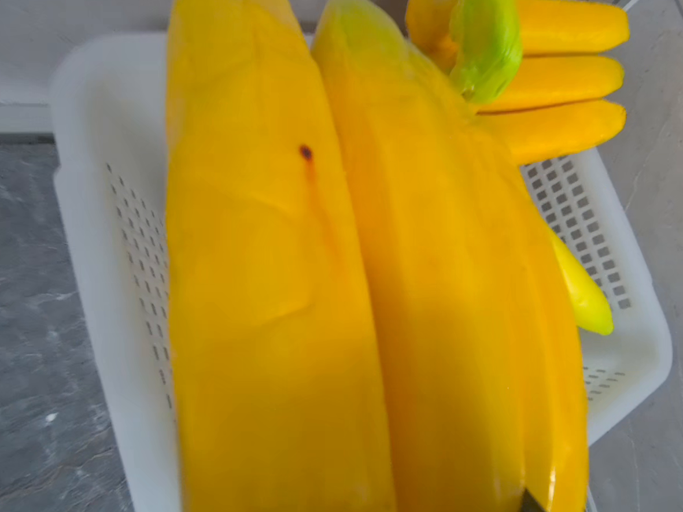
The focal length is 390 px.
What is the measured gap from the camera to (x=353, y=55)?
9.4 cm

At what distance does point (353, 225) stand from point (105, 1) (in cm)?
24.6

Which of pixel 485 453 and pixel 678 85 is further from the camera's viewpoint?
pixel 678 85

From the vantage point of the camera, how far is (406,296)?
0.070 metres

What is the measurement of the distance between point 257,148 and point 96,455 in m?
0.234

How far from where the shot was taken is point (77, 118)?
0.179 metres

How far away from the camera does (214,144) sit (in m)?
0.070

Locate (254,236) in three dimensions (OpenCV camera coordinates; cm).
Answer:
(-1.3, -0.3, 6.2)

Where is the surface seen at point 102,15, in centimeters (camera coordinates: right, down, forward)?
(-13.4, -12.6, 24.2)

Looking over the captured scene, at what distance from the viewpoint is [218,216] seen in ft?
0.212

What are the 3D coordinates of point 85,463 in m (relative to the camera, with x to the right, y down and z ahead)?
(-0.141, 0.108, 0.225)

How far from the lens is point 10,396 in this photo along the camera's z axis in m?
0.224

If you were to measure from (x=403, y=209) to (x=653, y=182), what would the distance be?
1.135ft

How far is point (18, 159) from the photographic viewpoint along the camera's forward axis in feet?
0.863

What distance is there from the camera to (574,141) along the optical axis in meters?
0.237

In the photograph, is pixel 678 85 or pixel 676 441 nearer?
pixel 678 85

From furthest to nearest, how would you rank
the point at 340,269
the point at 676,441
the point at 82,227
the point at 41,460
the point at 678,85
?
the point at 676,441
the point at 678,85
the point at 41,460
the point at 82,227
the point at 340,269

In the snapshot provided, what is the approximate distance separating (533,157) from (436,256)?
0.191 m

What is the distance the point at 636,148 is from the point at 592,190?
0.067 meters

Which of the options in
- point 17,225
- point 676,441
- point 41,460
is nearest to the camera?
point 41,460

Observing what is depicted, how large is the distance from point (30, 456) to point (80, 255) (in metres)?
0.130

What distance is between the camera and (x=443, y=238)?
2.96 inches
